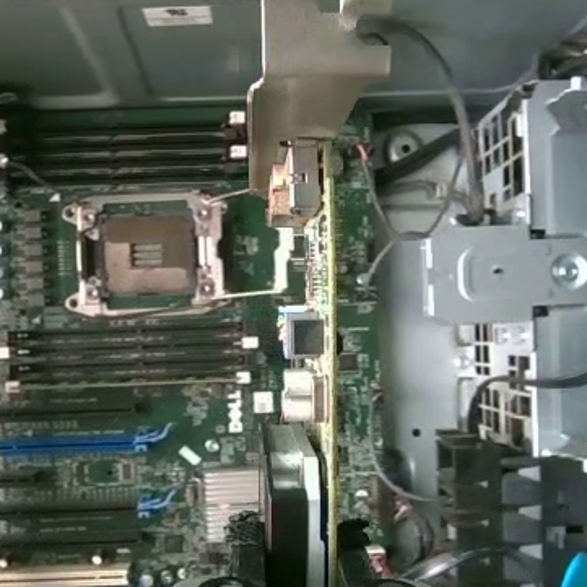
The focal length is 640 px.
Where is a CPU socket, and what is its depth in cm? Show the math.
Position in the image: (147, 247)
Endpoints: (77, 256), (219, 253)
Apparent size = sqrt((219 - 77)**2 + (256 - 253)**2) = 142 px
Physical size ~ 8.8 cm
Depth = focal length * physical size / apparent size = 640 * 8.8 / 142 = 39.7 cm
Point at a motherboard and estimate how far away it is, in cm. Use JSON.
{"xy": [119, 313], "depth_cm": 39.9}
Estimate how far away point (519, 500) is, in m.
0.33
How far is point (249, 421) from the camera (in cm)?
40.4
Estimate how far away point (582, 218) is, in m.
0.33
